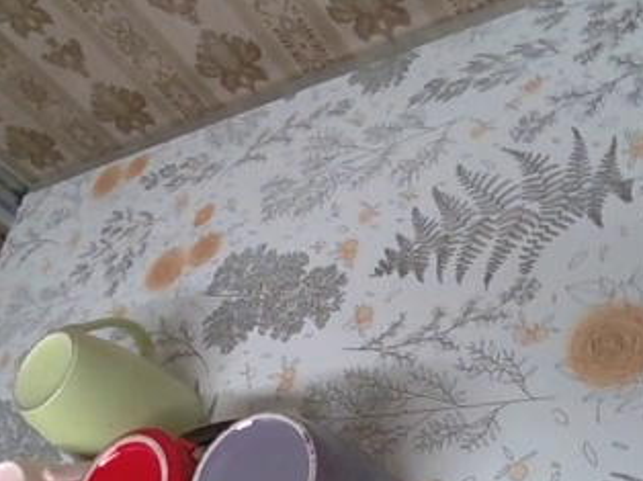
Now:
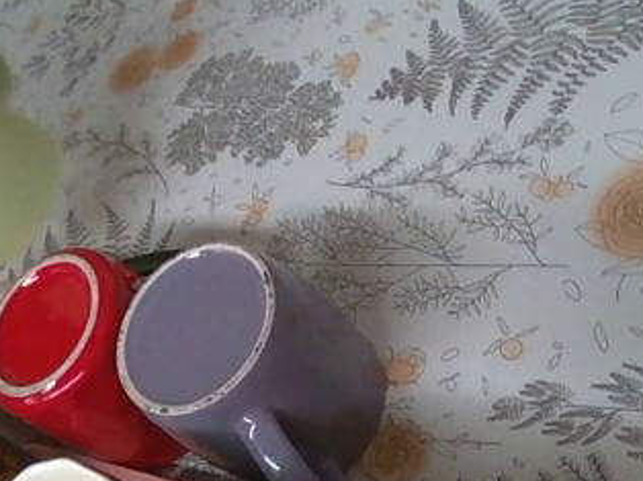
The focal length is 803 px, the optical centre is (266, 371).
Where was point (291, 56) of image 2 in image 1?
[300, 246]
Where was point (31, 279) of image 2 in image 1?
[107, 459]
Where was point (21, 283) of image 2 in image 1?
[98, 463]
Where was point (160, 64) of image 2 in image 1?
[189, 262]
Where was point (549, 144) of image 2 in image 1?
[523, 298]
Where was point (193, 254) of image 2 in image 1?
[244, 424]
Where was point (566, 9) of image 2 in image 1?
[519, 189]
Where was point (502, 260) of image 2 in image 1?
[499, 399]
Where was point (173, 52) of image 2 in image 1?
[198, 251]
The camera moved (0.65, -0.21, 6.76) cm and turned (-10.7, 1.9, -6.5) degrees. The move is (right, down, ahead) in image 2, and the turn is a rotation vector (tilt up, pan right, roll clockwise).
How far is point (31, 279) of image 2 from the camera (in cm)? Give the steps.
In image 1: (107, 459)
Lens distortion: small
With the camera's turn undone = (107, 459) rotated by (10.7, -1.9, 6.5) degrees = (79, 289)
Shift in x = 79 - 31 = 48 px
Pixels from centre = 79 - 266 = -187 px
Depth = (focal length * move right - pixels from centre * move ahead) / shift = (803 * 0.65 - (-187) * 6.76) / 48 = (521.95 - (-1264.12)) / 48 = 1786.07 / 48 = 37.2 cm
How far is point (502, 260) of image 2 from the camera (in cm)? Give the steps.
In image 1: (499, 399)
Lens distortion: small
With the camera's turn undone = (499, 399) rotated by (10.7, -1.9, 6.5) degrees = (476, 274)
Shift in x = 476 - 502 = -26 px
Pixels from centre = 476 - 266 = 210 px
Depth = (focal length * move right - pixels from centre * move ahead) / shift = (803 * 0.65 - 210 * 6.76) / (-26) = (521.95 - 1419.6) / (-26) = -897.65 / (-26) = 34.5 cm
